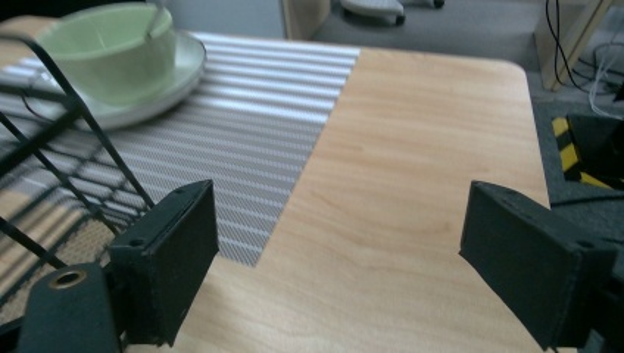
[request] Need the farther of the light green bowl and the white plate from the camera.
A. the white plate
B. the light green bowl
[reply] A
